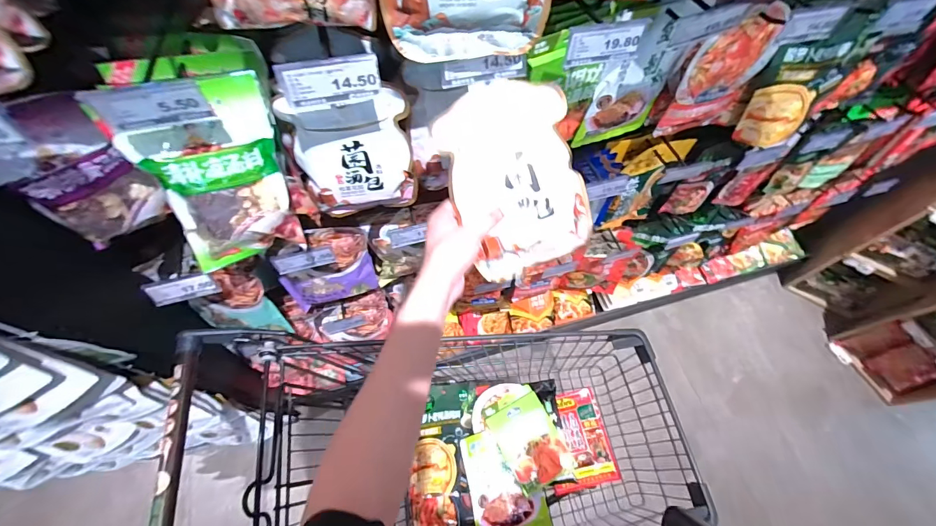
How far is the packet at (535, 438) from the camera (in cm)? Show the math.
Opposite edges: (507, 402), (554, 483)
Physical span ≈ 22.4 cm
Span in pixels = √((554 - 507)² + (483 - 402)²) = 94 px
Focal length ≈ 390 px
Depth = focal length · physical span / span in pixels = 390 · 22.4 / 94 = 92.9 cm
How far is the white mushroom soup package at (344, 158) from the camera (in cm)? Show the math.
Opposite edges: (273, 111), (409, 111)
Physical span ≈ 19.4 cm
Span in pixels = 409 - 273 = 136 px
Depth = focal length · physical span / span in pixels = 390 · 19.4 / 136 = 55.6 cm
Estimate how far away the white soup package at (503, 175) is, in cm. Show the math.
Opposite edges: (479, 83), (534, 266)
Physical span ≈ 23.4 cm
Span in pixels = √((534 - 479)² + (266 - 83)²) = 191 px
Depth = focal length · physical span / span in pixels = 390 · 23.4 / 191 = 47.8 cm
